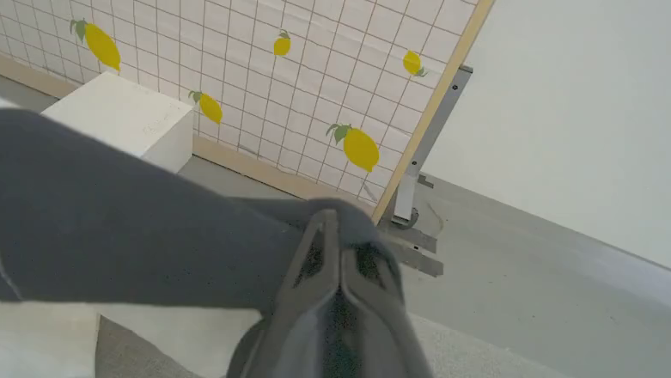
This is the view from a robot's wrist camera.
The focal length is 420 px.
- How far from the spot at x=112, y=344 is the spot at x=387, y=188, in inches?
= 26.2
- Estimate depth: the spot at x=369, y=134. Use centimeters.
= 84.5
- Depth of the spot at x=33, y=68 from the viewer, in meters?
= 0.979
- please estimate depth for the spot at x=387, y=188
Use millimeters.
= 917
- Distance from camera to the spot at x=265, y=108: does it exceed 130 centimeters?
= no
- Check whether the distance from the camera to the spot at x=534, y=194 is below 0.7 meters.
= no
